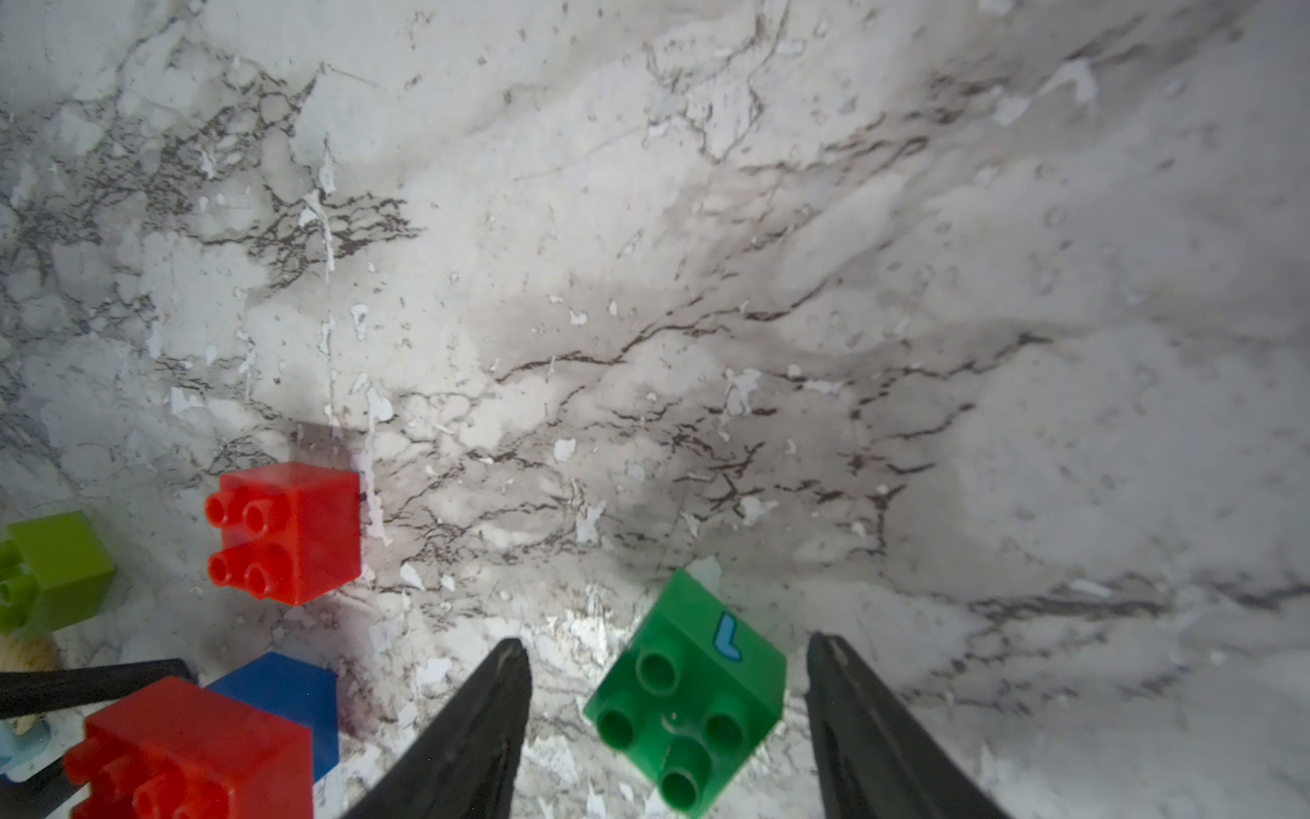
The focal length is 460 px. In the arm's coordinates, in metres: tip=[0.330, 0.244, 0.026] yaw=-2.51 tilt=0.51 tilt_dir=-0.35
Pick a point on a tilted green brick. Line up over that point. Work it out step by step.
Tilted green brick: at (687, 702)
Spot straight below the gripper: (661, 668)
Error right in the image ≈ 0.007 m
Error up in the image ≈ -0.002 m
Image right, in the arm's axes = (cos(yaw), sin(yaw)) = (cos(-2.51), sin(-2.51)) = (-0.807, -0.590)
Image up, in the arm's axes = (-sin(yaw), cos(yaw)) = (0.590, -0.807)
Move = error right × image right + error up × image up = 0.007 × (-0.807, -0.590) + (-0.002) × (0.590, -0.807) = (-0.007, -0.003) m
Target = tip + move = (0.330, 0.244) + (-0.007, -0.003) = (0.323, 0.241) m
Distance to move = √((-0.007)² + (-0.003)²) = 0.008 m
Already lined up (within 0.02 m)? 0.008 < 0.02, so yes
